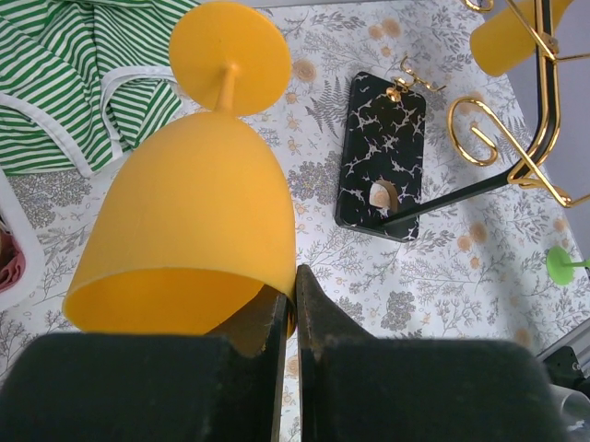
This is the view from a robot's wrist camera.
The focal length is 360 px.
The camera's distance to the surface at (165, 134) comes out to 13.3 cm.
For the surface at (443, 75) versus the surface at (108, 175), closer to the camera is the surface at (108, 175).
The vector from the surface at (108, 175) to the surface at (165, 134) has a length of 35.6 cm.
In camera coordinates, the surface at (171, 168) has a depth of 11.8 cm.
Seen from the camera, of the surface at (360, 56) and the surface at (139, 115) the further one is the surface at (360, 56).
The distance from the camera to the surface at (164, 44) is 47.8 cm.
